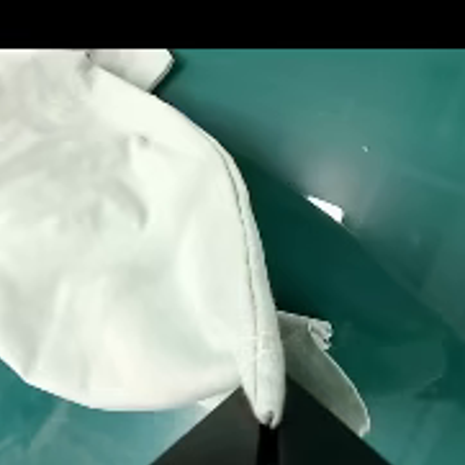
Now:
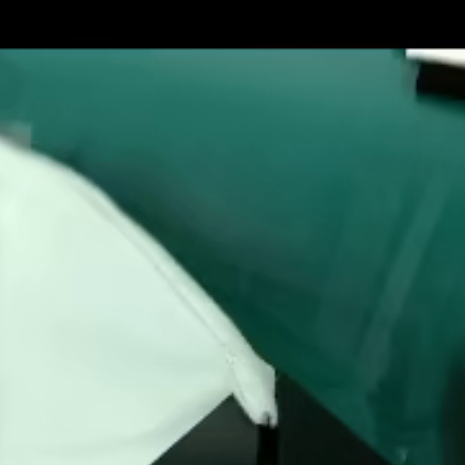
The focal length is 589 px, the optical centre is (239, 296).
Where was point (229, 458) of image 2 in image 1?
on the gripper
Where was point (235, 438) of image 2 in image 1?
on the gripper
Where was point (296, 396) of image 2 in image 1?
on the gripper
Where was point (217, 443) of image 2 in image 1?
on the gripper
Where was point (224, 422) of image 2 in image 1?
on the gripper
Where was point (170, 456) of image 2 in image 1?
on the gripper
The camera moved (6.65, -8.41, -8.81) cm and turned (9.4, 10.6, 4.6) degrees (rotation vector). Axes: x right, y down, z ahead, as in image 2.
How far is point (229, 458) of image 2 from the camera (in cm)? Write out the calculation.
Match in image 1: it moves with the camera, so can't triangulate
Estimated depth: about 11.3 cm
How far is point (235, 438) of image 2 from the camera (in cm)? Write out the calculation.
Match in image 1: it moves with the camera, so can't triangulate
Estimated depth: about 12.2 cm
